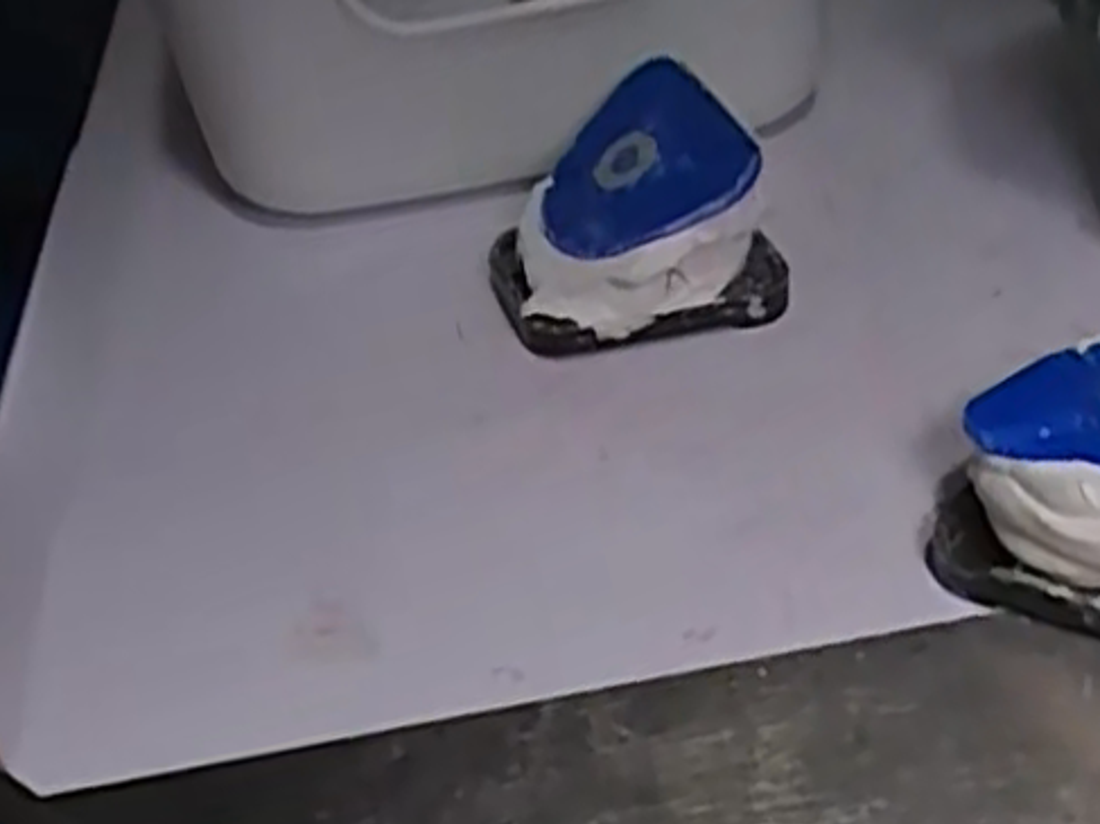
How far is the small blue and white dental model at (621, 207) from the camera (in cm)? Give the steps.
Opposite edges: (655, 57), (655, 337)
Actual span ≈ 7.1 cm
Span in the image = 337 − 57 = 280 px
Focal length ≈ 1420 px
Depth = focal length × actual span / span in the image = 1420 × 7.1 / 280 = 36.0 cm
